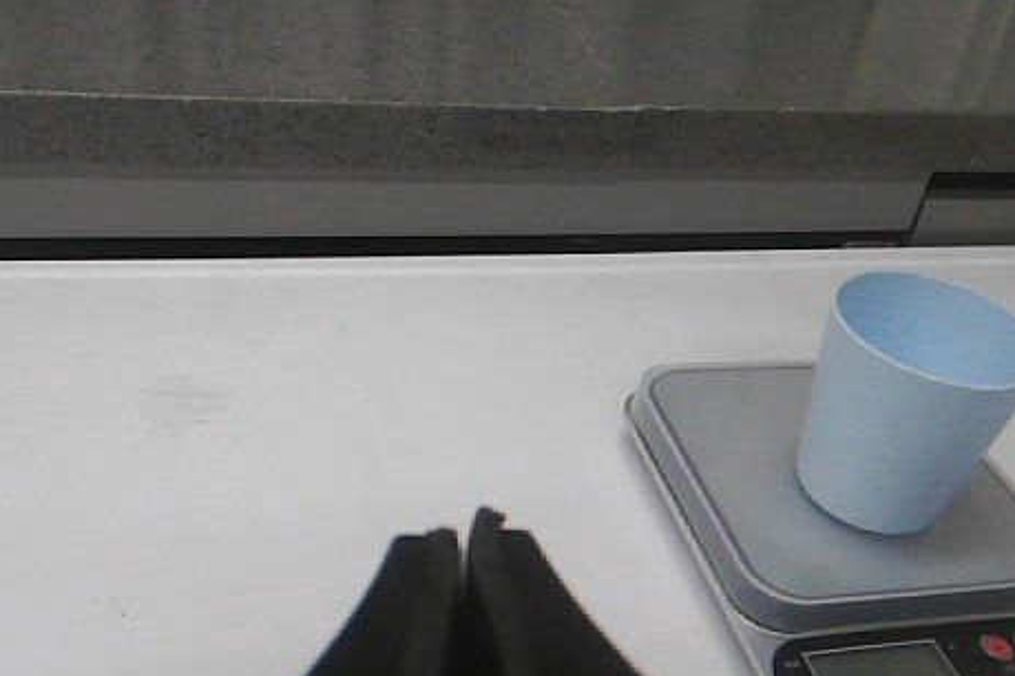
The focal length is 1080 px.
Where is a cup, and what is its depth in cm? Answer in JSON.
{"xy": [909, 405], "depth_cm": 38.3}
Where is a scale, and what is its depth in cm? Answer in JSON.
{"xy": [881, 560], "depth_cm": 41.7}
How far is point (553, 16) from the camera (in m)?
0.725
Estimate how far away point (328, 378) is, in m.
0.534
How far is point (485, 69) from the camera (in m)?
0.630
